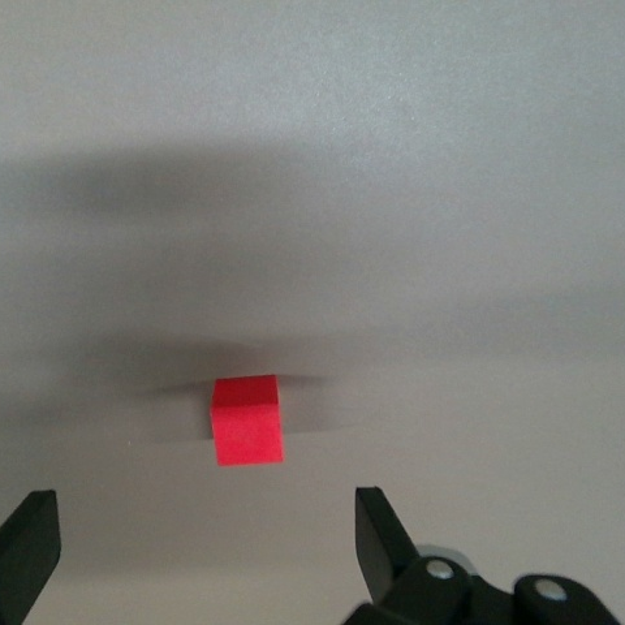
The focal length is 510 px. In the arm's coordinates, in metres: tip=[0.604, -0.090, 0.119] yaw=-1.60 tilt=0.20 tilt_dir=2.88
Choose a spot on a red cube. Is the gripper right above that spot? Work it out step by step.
Red cube: at (245, 416)
Spot straight below the gripper: (229, 353)
Offset right in the image ≈ 0.010 m
Offset up in the image ≈ -0.020 m
Image right, in the arm's axes = (cos(yaw), sin(yaw)) = (cos(-1.60), sin(-1.60)) = (-0.029, -1.000)
Image up, in the arm's axes = (-sin(yaw), cos(yaw)) = (1.000, -0.029)
Move = offset right · image right + offset up · image up = 0.010 · (-0.029, -1.000) + (-0.020) · (1.000, -0.029) = (-0.020, -0.009) m
Goal = tip + move = (0.604, -0.090) + (-0.020, -0.009) = (0.584, -0.099) m
Distance to move = √((-0.020)² + (-0.009)²) = 0.022 m
Lined up (within 0.02 m)? 0.022 ≥ 0.02, so no
